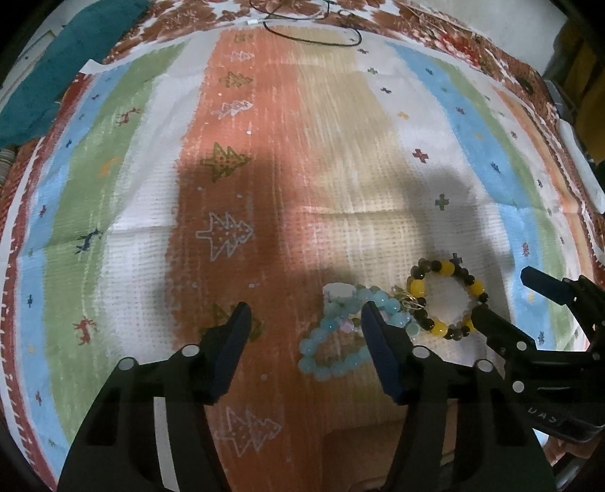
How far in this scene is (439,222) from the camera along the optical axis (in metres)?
0.18

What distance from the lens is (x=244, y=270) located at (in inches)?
5.99

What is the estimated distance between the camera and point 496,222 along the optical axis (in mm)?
190

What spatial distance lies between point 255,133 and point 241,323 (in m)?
0.17

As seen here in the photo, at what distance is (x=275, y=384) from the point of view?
0.13 metres

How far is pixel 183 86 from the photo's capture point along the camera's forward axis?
20.3 cm

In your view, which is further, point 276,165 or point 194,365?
point 276,165

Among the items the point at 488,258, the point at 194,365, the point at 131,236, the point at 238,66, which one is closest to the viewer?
the point at 194,365

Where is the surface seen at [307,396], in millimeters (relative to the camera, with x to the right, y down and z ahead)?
(0, 95, 130)

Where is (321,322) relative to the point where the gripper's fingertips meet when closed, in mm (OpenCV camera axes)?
(10, 13, 17)

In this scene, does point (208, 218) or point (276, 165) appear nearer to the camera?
point (208, 218)

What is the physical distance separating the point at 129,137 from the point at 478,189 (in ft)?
1.28

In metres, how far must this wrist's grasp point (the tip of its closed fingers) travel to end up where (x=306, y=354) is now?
0.03

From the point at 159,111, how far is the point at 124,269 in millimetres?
180

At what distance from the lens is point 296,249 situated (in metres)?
0.16

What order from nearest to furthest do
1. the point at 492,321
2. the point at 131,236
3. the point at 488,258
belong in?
the point at 492,321 < the point at 131,236 < the point at 488,258

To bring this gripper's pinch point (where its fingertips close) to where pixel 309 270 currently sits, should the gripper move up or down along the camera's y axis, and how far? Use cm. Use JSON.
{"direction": "up", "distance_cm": 2.1}

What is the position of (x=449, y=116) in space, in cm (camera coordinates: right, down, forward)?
(20.1, -18.7, 24.2)

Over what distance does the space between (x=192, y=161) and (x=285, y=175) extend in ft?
0.27

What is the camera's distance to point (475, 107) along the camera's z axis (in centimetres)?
27.6

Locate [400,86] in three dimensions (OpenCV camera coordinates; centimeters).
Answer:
(13.1, -22.9, 24.7)

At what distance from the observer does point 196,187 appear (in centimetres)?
16.5

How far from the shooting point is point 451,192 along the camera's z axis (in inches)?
7.67

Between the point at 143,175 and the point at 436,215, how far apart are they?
0.868ft

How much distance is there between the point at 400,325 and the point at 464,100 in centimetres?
40.4

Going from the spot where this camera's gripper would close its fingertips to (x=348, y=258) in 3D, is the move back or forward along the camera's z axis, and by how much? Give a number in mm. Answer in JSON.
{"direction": "forward", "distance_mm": 35}

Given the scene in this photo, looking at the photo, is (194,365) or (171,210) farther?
(171,210)
